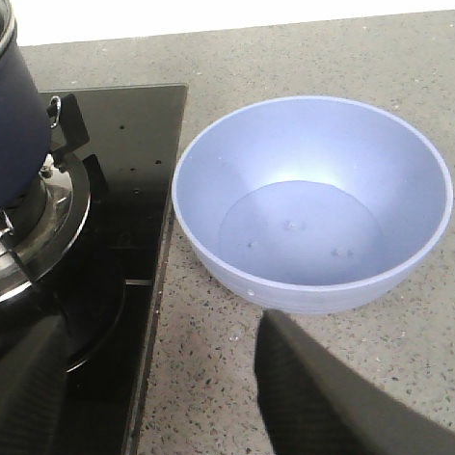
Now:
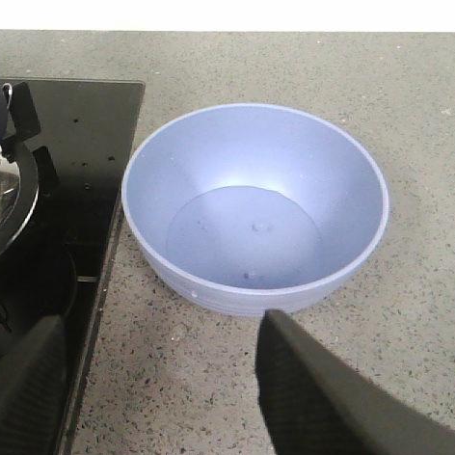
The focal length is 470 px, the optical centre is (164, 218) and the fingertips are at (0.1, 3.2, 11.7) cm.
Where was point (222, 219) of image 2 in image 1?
[275, 216]
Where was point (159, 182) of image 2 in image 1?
[208, 182]
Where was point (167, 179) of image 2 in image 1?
[216, 179]
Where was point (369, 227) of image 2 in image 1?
[432, 216]
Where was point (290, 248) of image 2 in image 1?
[348, 242]
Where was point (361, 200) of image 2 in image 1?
[422, 189]
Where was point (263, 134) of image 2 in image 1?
[312, 127]
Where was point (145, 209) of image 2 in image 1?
[195, 210]
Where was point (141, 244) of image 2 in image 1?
[193, 245]
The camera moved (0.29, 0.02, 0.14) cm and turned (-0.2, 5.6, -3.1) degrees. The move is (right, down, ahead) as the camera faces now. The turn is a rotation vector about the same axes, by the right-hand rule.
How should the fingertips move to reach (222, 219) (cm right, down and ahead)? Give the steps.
Same point in image 1: (275, 216)
Lens distortion: small
Without the rotation = (275, 216) rotated by (0.2, -5.6, 3.1) degrees = (227, 219)
Disparity in x = 227 - 222 = 5 px, too small to triangulate
Depth by eye ≈ 33.7 cm
Right of the camera = (x - centre x) × depth / focal length = (222 - 164) × 33.7 / 470 = 4.2 cm
Down from the camera = (y - centre y) × depth / focal length = (219 - 218) × 33.7 / 470 = 0.1 cm
From the fingertips = (right, down, depth) - fingertips = (4.2, 0.1, 33.7) - (0.1, 3.2, 11.7) = (4.1, -3.1, 22.0) cm
Between the fingers? no
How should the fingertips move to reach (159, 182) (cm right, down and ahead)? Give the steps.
Same point in image 1: (208, 182)
Lens distortion: small
Without the rotation = (208, 182) rotated by (0.2, -5.6, 3.1) degrees = (164, 182)
Disparity in x = 164 - 159 = 5 px, too small to triangulate
Depth by eye ≈ 31.3 cm
Right of the camera = (x - centre x) × depth / focal length = (159 - 164) × 31.3 / 470 = -0.3 cm
Down from the camera = (y - centre y) × depth / focal length = (182 - 218) × 31.3 / 470 = -2.4 cm
From the fingertips = (right, down, depth) - fingertips = (-0.3, -2.4, 31.3) - (0.1, 3.2, 11.7) = (-0.4, -5.6, 19.6) cm
Between the fingers? no
